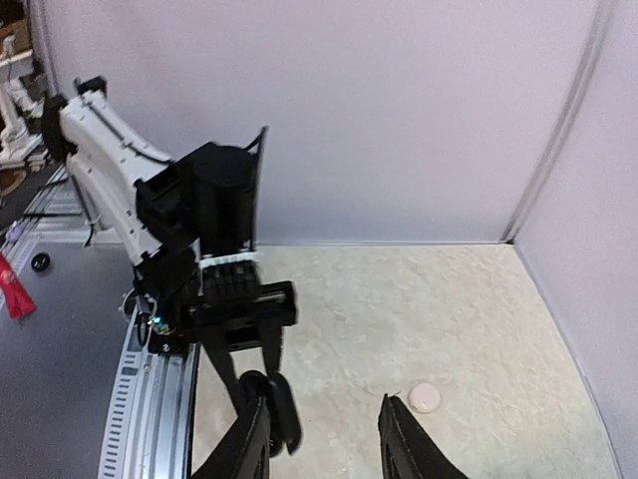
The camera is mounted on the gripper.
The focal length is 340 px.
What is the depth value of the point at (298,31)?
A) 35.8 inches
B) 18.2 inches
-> B)
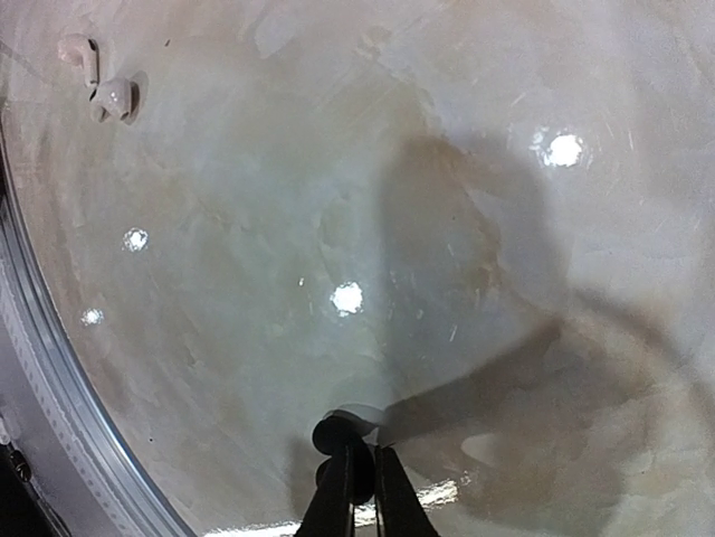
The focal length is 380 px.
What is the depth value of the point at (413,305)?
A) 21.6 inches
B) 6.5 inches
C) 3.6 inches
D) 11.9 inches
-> C)
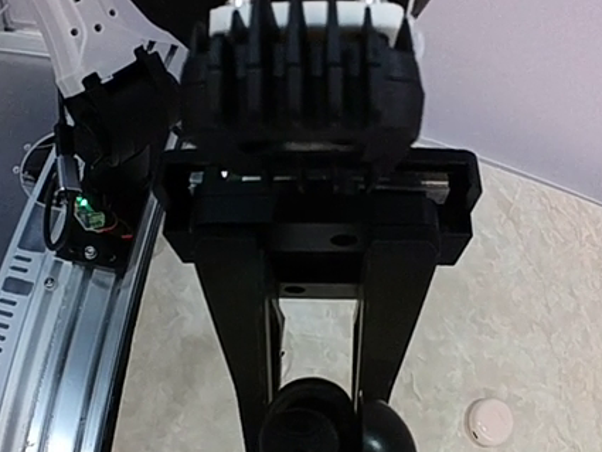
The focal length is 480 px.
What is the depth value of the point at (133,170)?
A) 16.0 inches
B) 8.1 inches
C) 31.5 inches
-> A)
